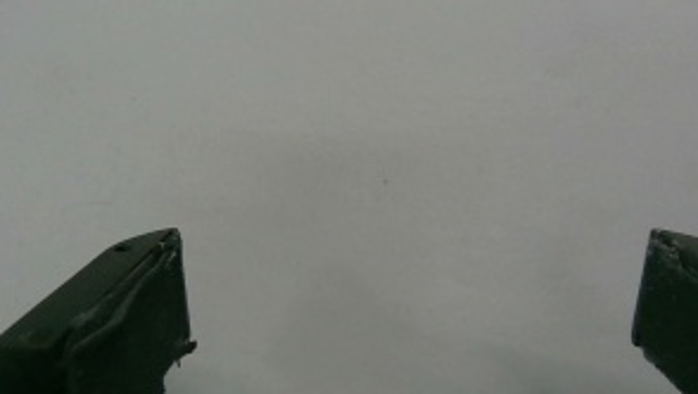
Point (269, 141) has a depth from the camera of 16.4 cm.
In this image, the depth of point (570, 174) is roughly 15.3 cm.
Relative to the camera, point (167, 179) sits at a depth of 15.6 cm.
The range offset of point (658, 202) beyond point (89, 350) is 8.3 cm.
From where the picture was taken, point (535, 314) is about 12.8 cm away.
